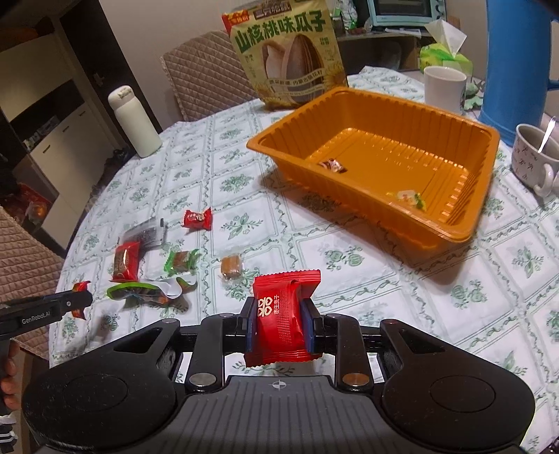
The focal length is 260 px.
In this image, which is closer: the white bottle at [135, 122] or the white cup at [444, 87]? Answer: The white cup
What is the true 3D distance from the brown caramel at [231, 267] to the red candy at [197, 219]? In centimetres, please. Round it. Answer: Roughly 9 cm
Estimate the distance from the camera to the brown caramel at [231, 267]. In centimetres, please. Round it. Answer: Roughly 27 cm
Tell me the distance from the camera to the green candy at [182, 260]. In centimetres, please. Round it. Answer: Roughly 29 cm
If I'm looking through this camera, how far away is the red snack packet at [281, 314]? In centimetres, please. Round it. Answer: Roughly 12 cm
Which one is more in the foreground, the red candy at [197, 219] or the green-edged packet at [147, 293]? Answer: The green-edged packet
Is the big sunflower-seed bag at [290, 59] less than 79 cm away from where the picture was taken? Reply YES or NO. Answer: YES
camera distance: the orange tray at [451, 227] less than the round table at [367, 265]? Reply YES or NO. Answer: YES
